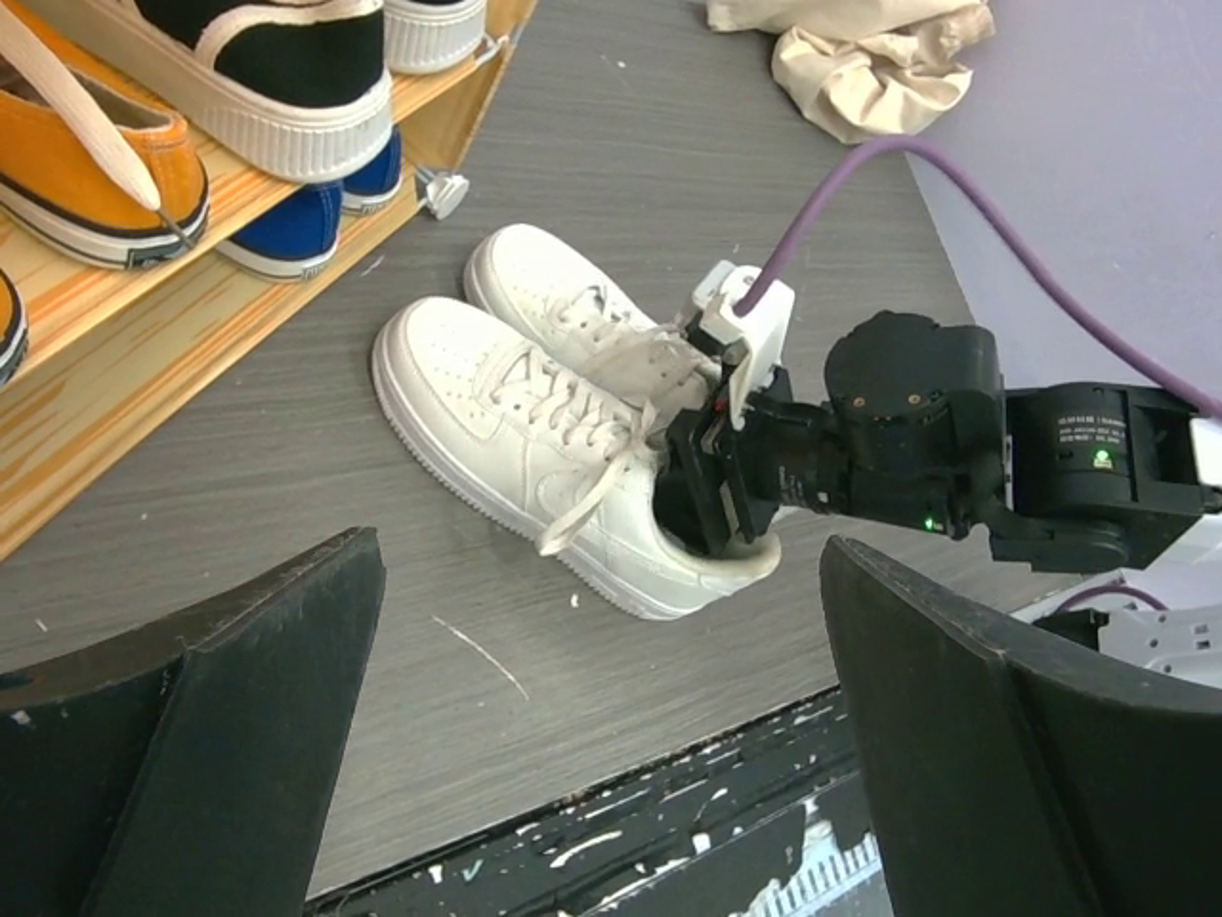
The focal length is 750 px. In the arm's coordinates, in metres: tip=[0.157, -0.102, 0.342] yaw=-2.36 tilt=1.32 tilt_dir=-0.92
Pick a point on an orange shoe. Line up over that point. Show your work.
Orange shoe: at (104, 172)
Where the gripper would land: (335, 695)
Offset right in the image ≈ -0.131 m
Offset up in the image ≈ 0.146 m
Image right, in the arm's axes = (cos(yaw), sin(yaw)) = (cos(-2.36), sin(-2.36)) = (-0.710, -0.704)
Image up, in the arm's axes = (-sin(yaw), cos(yaw)) = (0.704, -0.710)
Move = offset right * image right + offset up * image up = -0.131 * (-0.710, -0.704) + 0.146 * (0.704, -0.710) = (0.196, -0.011) m
Goal = tip + move = (0.157, -0.102) + (0.196, -0.011) = (0.353, -0.113) m
Distance to move = sqrt(0.196^2 + (-0.011)^2) = 0.196 m
Lined up before the move (within 0.02 m)? 0.196 >= 0.02, so no
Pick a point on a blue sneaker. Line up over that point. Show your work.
Blue sneaker: at (291, 243)
Where the gripper would land: (335, 695)
Offset right in the image ≈ -0.072 m
Offset up in the image ≈ 0.247 m
Image right, in the arm's axes = (cos(yaw), sin(yaw)) = (cos(-2.36), sin(-2.36)) = (-0.710, -0.704)
Image up, in the arm's axes = (-sin(yaw), cos(yaw)) = (0.704, -0.710)
Move = offset right * image right + offset up * image up = -0.072 * (-0.710, -0.704) + 0.247 * (0.704, -0.710) = (0.225, -0.125) m
Goal = tip + move = (0.157, -0.102) + (0.225, -0.125) = (0.382, -0.227) m
Distance to move = sqrt(0.225^2 + (-0.125)^2) = 0.257 m
Lined up before the move (within 0.02 m)? 0.257 >= 0.02, so no
